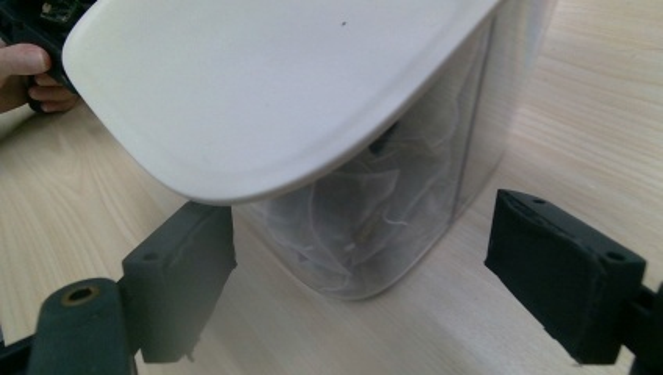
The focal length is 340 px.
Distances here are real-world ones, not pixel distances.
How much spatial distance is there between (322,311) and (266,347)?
3.2 centimetres

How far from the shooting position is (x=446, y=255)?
0.560 ft

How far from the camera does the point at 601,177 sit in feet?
0.583

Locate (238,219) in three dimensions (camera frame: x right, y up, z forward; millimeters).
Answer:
(-57, -20, 211)

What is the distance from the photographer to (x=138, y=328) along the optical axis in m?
0.066

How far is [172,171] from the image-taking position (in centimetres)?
8.4

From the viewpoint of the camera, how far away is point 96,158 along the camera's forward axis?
0.280 metres

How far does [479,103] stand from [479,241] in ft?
0.276

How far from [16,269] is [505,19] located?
1.011ft

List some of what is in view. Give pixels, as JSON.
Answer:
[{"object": "lid", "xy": [258, 86]}, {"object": "clear wall", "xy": [391, 203]}]

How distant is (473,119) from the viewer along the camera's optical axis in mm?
117

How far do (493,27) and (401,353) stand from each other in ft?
0.430

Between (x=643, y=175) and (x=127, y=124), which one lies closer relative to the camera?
(x=127, y=124)

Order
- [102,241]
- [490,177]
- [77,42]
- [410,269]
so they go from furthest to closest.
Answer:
[102,241]
[490,177]
[410,269]
[77,42]

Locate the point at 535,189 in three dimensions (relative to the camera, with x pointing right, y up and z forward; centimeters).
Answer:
(11.0, -0.1, 18.1)

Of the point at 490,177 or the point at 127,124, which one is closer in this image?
the point at 127,124

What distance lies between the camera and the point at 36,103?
31.9 centimetres

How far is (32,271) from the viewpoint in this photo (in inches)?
8.76
